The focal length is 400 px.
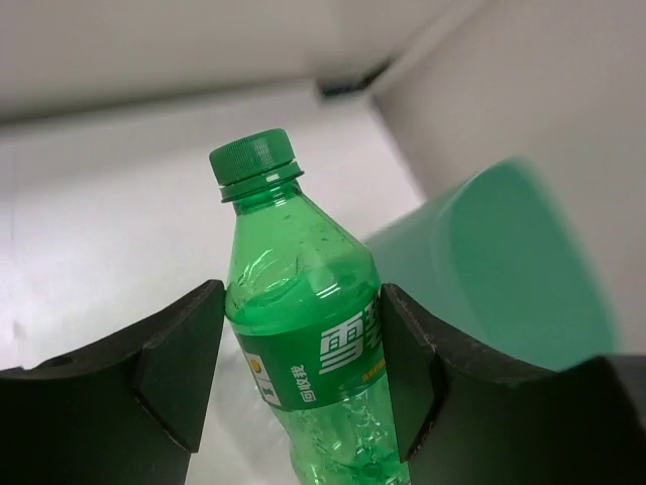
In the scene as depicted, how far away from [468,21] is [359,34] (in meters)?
0.19

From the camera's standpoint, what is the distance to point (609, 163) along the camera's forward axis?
549mm

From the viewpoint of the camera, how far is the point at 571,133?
0.57 m

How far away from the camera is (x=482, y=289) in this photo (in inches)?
16.64

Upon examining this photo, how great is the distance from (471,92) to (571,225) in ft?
0.86

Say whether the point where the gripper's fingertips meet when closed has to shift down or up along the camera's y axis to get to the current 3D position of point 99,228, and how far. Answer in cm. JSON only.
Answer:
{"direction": "up", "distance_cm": 3.3}

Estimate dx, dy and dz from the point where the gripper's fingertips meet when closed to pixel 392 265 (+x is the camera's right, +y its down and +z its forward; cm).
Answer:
(6.0, -0.3, 13.2)

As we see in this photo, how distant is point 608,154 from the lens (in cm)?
54.6

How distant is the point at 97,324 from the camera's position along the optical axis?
35.0 centimetres

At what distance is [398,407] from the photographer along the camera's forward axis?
0.12 meters

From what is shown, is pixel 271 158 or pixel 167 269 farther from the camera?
pixel 167 269

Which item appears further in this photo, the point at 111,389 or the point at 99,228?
the point at 99,228

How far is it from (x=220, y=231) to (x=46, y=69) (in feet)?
0.70

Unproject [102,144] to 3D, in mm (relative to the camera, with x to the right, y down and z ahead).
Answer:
(-218, -103, 402)

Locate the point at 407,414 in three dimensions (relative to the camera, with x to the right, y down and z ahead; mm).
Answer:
(24, 44, 102)

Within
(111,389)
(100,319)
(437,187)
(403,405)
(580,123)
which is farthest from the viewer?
(437,187)

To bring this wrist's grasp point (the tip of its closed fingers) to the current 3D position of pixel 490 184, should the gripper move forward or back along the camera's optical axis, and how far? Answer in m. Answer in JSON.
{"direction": "forward", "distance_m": 0.209}

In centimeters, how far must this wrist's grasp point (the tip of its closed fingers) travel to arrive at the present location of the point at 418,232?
13.9

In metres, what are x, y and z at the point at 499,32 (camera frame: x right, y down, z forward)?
(0.273, -0.316, 0.581)

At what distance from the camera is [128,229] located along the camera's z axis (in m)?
0.39

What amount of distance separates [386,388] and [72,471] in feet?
0.36

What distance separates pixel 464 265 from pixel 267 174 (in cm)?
35.0

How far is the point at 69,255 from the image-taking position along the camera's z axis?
1.163 feet

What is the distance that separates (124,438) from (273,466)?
37.6cm

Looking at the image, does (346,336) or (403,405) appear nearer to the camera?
(403,405)

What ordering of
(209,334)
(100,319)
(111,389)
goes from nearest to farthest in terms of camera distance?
(111,389), (209,334), (100,319)

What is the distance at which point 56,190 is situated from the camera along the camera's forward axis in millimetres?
365
